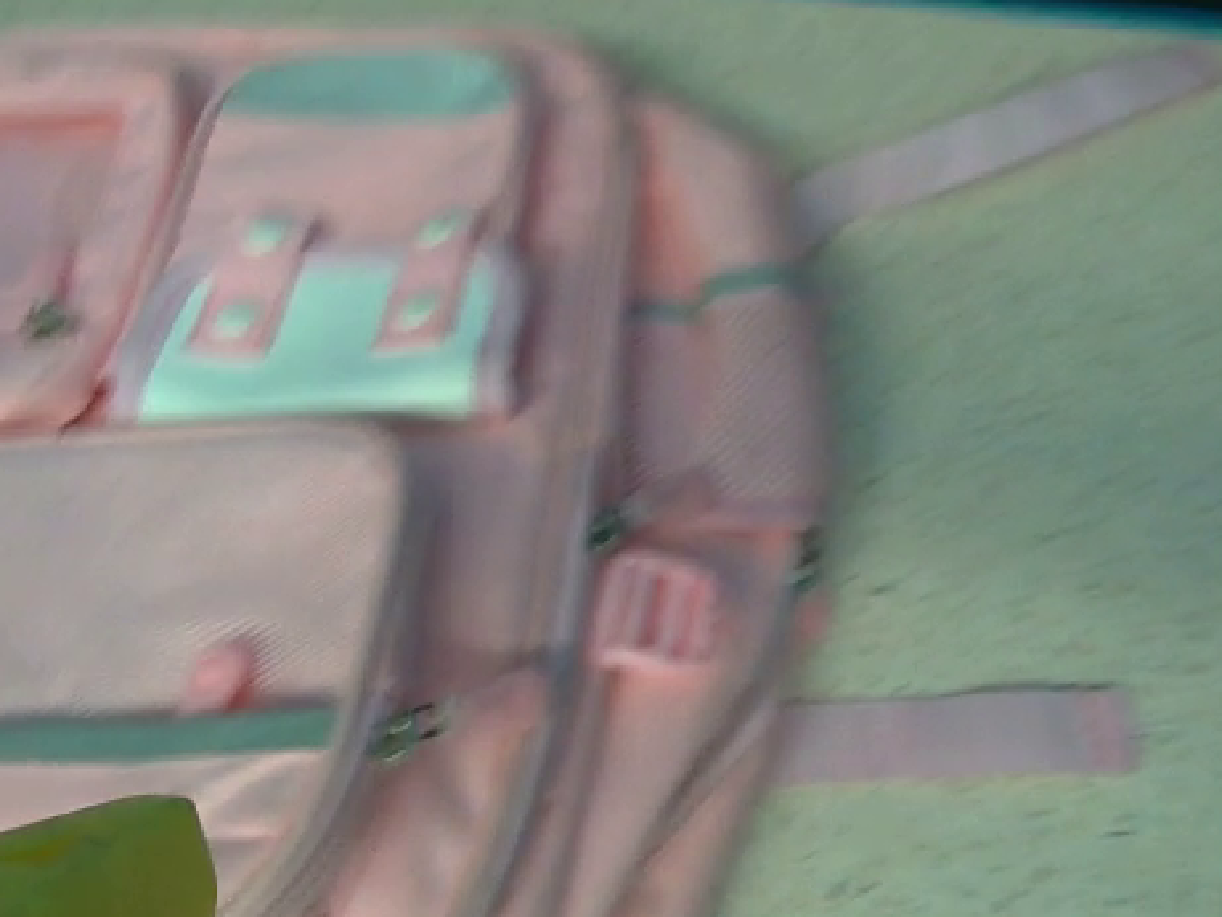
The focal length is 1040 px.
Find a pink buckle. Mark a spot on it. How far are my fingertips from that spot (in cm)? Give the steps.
Where the fingertips would meet: pixel (724, 849), depth ≈ 9.3 cm
Pink buckle: pixel (656, 613), depth ≈ 28.4 cm
Forward = object depth − fingertip depth = 28.4 − 9.3 = 19.1 cm
Right of the fingertips ≈ -1.6 cm
Down from the fingertips ≈ 0.6 cm
Straight-line distance = √(forward² + right² + down²) = √(19.1² + (-1.6)² + 0.6²) = 19.2 cm
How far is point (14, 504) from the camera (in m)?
0.284
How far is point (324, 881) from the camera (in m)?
0.221
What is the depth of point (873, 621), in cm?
34.4
